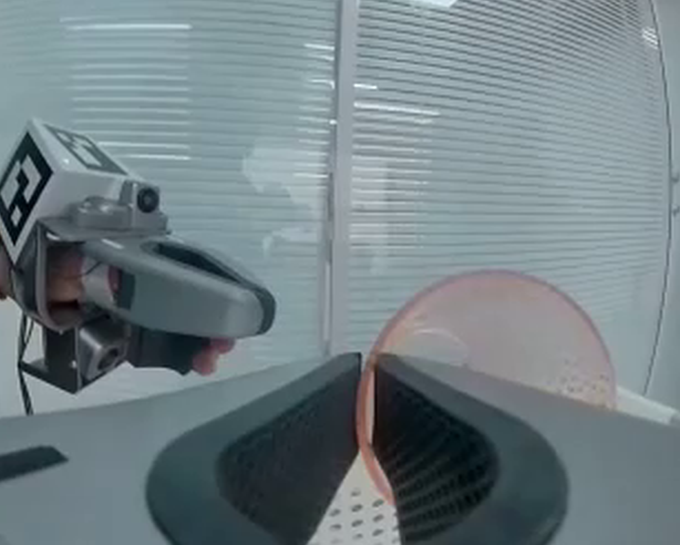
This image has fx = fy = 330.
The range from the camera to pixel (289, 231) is 63.1 centimetres.
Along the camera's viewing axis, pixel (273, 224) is 62.4 centimetres out.
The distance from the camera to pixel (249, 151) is 58.7 centimetres.
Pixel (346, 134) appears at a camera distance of 60.1 centimetres.
